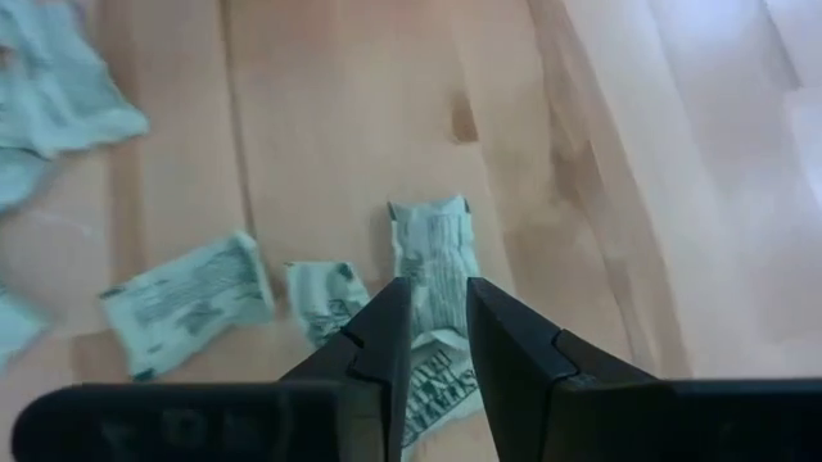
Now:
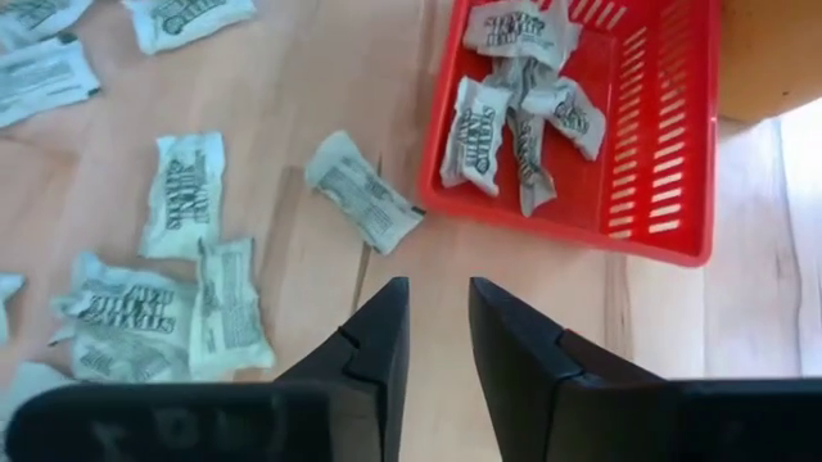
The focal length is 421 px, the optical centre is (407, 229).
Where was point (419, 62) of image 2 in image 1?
out of view
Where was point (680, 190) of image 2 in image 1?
out of view
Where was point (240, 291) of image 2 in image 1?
[73, 51]
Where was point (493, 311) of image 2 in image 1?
on the gripper
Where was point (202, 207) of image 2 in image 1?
out of view
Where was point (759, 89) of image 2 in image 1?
out of view
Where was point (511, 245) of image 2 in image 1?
out of view
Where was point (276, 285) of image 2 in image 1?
[125, 48]
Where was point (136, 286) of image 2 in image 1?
out of view
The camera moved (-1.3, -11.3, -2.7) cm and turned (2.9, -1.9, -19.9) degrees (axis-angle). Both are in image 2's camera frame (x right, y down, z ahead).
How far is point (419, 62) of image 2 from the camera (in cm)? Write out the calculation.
In image 1: out of view, so can't triangulate
Estimated depth ≈ 21.7 cm
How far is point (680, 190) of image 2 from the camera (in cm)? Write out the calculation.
In image 1: out of view, so can't triangulate
Estimated depth ≈ 17.0 cm
